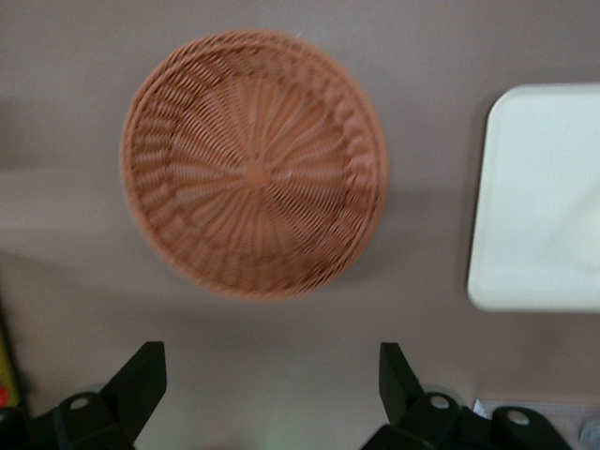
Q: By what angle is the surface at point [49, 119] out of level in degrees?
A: 0°
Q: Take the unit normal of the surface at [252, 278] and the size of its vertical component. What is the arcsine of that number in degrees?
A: 37°
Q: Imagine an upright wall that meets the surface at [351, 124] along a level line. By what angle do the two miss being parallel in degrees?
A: 26°
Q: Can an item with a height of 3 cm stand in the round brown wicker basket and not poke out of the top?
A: yes
